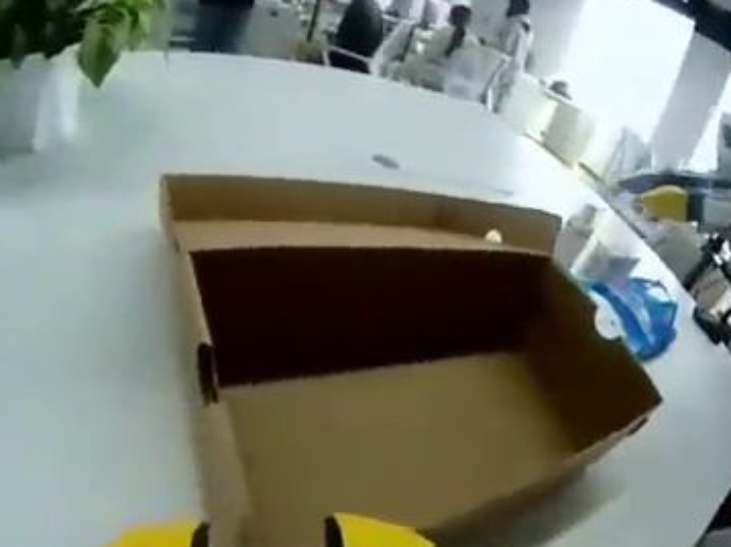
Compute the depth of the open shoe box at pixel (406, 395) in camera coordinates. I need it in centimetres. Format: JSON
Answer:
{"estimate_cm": 28.9}
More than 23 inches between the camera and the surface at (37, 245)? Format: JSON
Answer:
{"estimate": false}
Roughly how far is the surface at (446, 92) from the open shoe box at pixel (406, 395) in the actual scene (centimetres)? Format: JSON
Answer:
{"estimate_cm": 303.5}
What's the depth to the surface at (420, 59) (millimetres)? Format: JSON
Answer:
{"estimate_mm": 3095}
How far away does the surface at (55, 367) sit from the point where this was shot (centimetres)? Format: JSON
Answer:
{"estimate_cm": 20.9}
